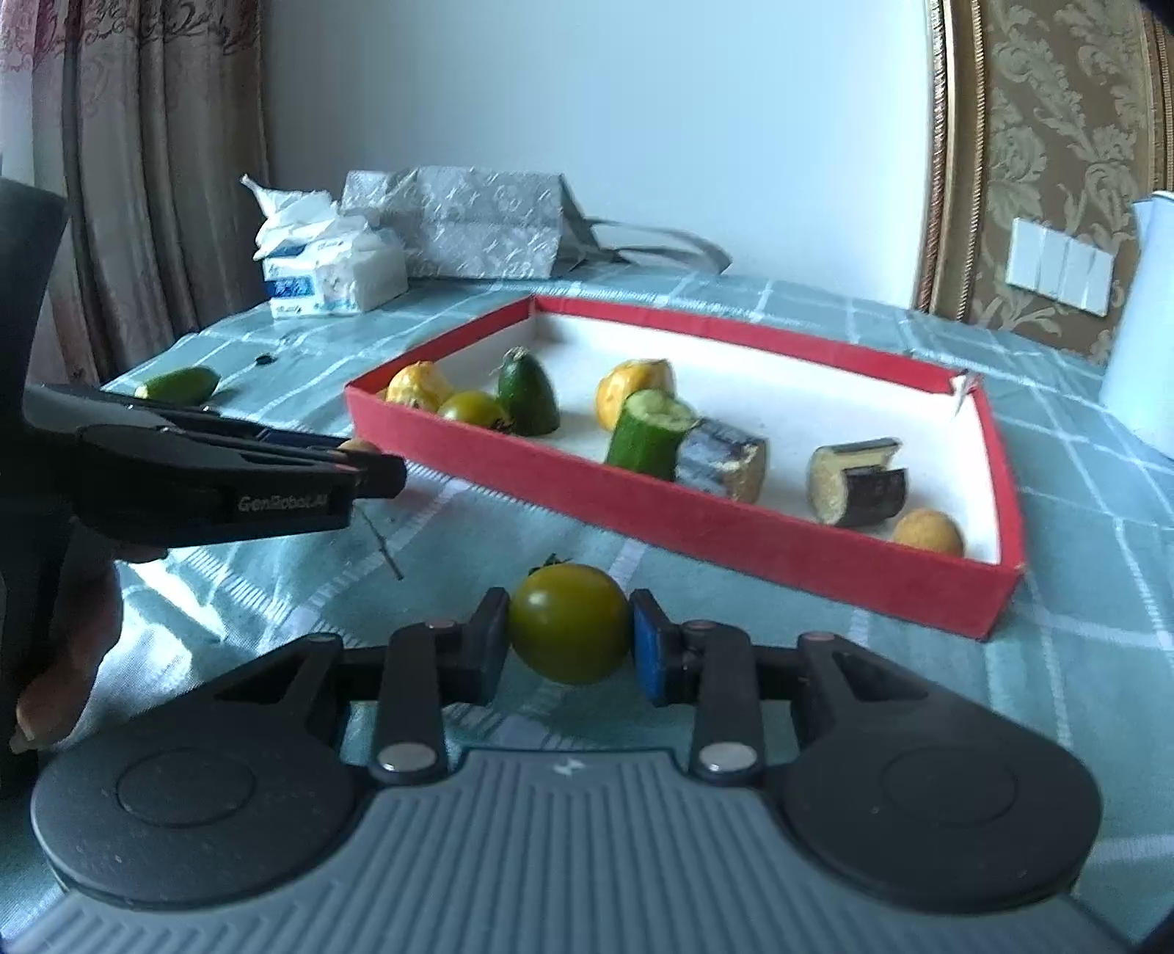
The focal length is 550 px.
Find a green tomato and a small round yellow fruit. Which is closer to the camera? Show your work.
Green tomato: pixel (569, 614), depth: about 12.2 cm
Small round yellow fruit: pixel (923, 528), depth: about 17.1 cm
Depths: 12.2 < 17.1
Answer: green tomato
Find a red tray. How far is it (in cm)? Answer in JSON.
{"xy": [805, 392], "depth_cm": 31.5}
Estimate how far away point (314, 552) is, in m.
0.21
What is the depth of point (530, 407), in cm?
26.8
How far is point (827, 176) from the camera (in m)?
0.60
